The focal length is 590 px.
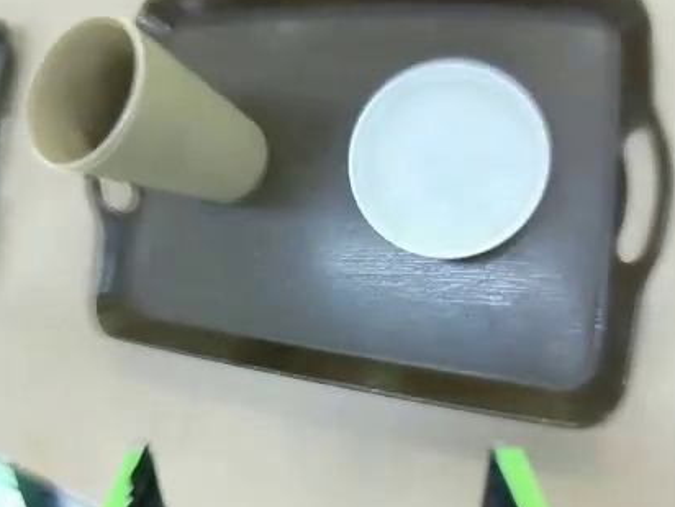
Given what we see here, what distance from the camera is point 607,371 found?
0.332 metres

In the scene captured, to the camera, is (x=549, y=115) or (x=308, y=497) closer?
(x=549, y=115)

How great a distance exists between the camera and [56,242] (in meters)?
0.500

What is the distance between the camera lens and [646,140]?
334 mm

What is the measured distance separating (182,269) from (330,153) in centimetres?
14.4

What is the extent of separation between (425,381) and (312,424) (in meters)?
0.090

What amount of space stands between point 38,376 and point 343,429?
301 millimetres

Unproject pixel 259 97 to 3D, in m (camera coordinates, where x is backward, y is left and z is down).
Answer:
(-0.435, 0.057, -0.117)

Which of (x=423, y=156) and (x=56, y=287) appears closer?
(x=423, y=156)

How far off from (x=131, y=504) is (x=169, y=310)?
0.349 m

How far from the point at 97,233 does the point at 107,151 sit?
0.747 ft

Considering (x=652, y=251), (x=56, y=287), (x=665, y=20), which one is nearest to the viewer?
(x=652, y=251)

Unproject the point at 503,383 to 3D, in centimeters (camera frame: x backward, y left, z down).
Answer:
(-35.9, -10.5, 8.0)

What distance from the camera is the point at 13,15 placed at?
55.4cm

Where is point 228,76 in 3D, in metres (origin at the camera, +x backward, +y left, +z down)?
(-0.446, 0.084, -0.139)

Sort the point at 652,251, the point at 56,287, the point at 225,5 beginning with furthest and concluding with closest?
the point at 56,287, the point at 225,5, the point at 652,251

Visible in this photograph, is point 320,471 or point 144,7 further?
point 144,7

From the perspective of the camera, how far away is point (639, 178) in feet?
1.110

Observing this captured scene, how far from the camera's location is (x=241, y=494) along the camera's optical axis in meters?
0.416

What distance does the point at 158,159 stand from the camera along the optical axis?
1.032 ft

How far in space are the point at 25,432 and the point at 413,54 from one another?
48.0 centimetres

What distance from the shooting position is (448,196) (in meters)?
0.371

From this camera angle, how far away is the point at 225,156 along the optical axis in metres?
0.369
